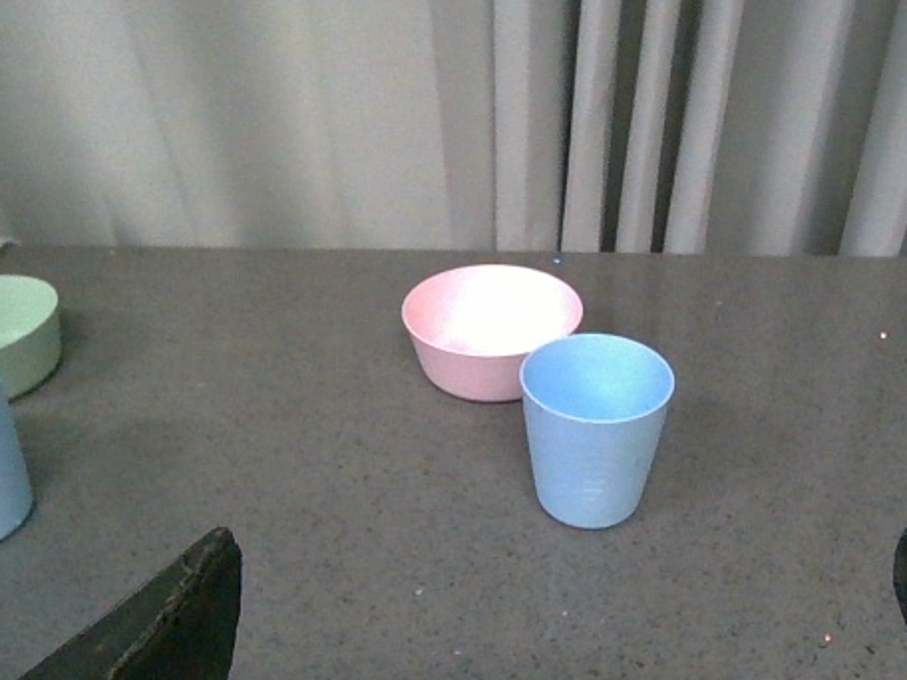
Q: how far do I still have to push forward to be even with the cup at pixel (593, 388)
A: 0.297 metres
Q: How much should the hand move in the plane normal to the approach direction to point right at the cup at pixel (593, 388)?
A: right by 0.042 metres; down by 0.158 metres
